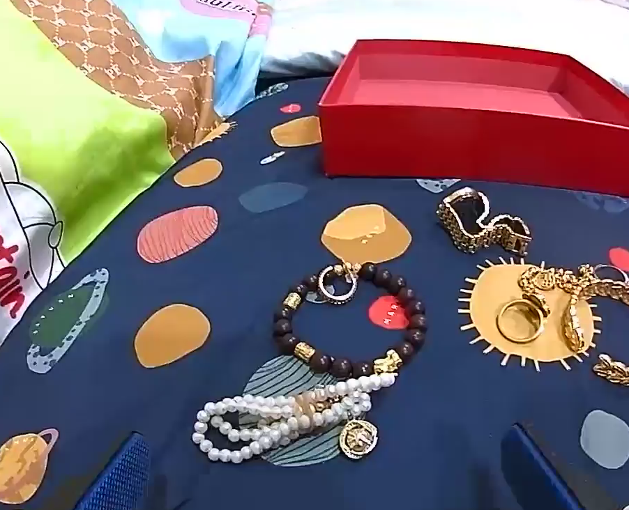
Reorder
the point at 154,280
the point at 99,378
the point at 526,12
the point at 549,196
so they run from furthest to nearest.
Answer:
1. the point at 526,12
2. the point at 549,196
3. the point at 154,280
4. the point at 99,378

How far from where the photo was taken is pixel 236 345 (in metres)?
0.170

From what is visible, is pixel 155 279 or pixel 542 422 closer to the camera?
pixel 542 422

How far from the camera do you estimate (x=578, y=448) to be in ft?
0.387

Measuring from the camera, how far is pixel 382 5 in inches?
30.05

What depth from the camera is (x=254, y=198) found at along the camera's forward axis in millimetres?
259

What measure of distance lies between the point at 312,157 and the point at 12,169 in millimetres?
199

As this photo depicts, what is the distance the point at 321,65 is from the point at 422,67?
4.46 inches

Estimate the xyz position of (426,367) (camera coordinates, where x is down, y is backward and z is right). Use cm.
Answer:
(4.2, -15.4, 4.2)

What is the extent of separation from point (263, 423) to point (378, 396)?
4.2 centimetres

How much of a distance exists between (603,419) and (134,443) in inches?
6.30

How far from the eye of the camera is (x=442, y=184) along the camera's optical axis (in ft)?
0.820

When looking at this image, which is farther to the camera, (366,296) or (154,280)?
(154,280)

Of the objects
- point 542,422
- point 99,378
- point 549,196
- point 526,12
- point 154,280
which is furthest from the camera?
point 526,12

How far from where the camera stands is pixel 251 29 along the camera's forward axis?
51.6 cm

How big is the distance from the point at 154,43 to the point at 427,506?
0.500 m

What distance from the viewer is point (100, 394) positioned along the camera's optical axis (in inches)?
6.08

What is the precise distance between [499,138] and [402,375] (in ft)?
0.519

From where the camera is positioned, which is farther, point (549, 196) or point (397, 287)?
point (549, 196)

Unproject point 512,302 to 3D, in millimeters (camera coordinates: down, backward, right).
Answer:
(19, -173, 87)

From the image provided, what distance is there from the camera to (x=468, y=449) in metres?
0.126

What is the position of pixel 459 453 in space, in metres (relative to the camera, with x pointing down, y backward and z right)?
(0.065, -0.125, 0.048)

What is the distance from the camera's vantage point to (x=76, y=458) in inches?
5.14
